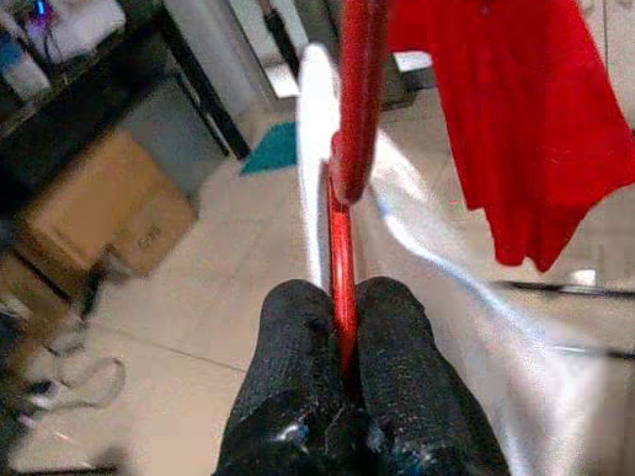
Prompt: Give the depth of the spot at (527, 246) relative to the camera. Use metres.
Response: 0.803 metres

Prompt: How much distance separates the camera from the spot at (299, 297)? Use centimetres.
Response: 8.1 centimetres

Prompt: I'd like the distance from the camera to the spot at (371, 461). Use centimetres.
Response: 6.0 centimetres

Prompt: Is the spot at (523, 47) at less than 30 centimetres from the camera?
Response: Nope

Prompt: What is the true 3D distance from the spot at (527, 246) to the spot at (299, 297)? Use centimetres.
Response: 79.9 centimetres

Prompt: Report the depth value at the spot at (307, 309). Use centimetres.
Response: 7.7 centimetres

